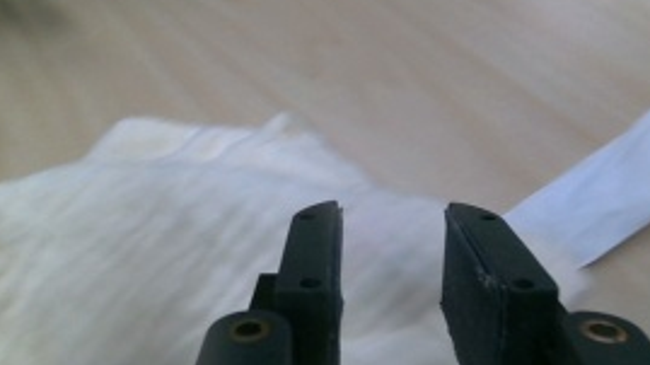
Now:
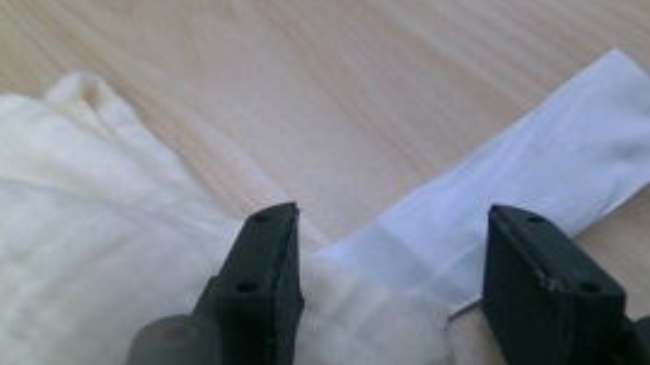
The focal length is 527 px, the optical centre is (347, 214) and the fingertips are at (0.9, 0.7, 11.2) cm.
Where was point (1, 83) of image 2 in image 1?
[227, 122]
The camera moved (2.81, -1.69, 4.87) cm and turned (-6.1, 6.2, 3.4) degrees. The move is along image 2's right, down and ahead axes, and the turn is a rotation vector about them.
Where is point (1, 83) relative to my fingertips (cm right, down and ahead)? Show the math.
Same point in image 1: (227, 122)
Lens distortion: small
Corrected for the turn = (227, 122) rotated by (6.1, -6.2, -3.4) degrees = (154, 68)
Parallax in x = 154 − 1 = 153 px
Pixels from centre = 154 − 347 = -193 px
Depth = (focal length × move right − pixels from centre × move ahead) / parallax = (527 × 2.81 − (-193) × 4.87) / 153 = (1480.87 − (-939.91)) / 153 = 2420.78 / 153 = 15.8 cm
Right of the camera = (x − centre x) × depth / focal length = (1 − 347) × 15.8 / 527 = -10.4 cm
Down from the camera = (y − centre y) × depth / focal length = (83 − 214) × 15.8 / 527 = -3.9 cm
From the fingertips = (right, down, depth) − fingertips = (-10.4, -3.9, 15.8) − (0.9, 0.7, 11.2) = (-11.3, -4.6, 4.6) cm
Between the fingers? no
